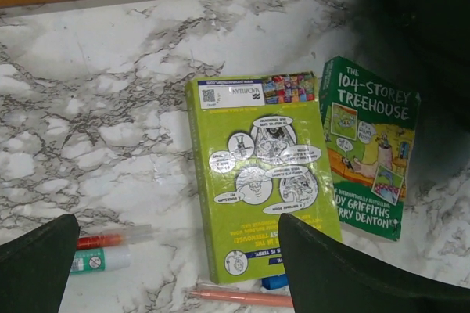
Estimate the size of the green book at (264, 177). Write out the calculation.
Actual span ≈ 19.5 cm
Opposite edges: (250, 75), (278, 274)
Span in pixels = √((278 - 250)² + (274 - 75)²) = 201 px
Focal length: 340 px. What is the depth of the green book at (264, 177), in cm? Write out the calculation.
Depth = focal length · actual span / span in pixels = 340 · 19.5 / 201 = 33.0 cm
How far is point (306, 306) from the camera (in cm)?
11.4
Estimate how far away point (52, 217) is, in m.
0.281
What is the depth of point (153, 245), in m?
0.311
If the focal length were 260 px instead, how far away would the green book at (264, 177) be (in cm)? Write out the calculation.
Depth = focal length · actual span / span in pixels = 260 · 19.5 / 201 = 25.2 cm
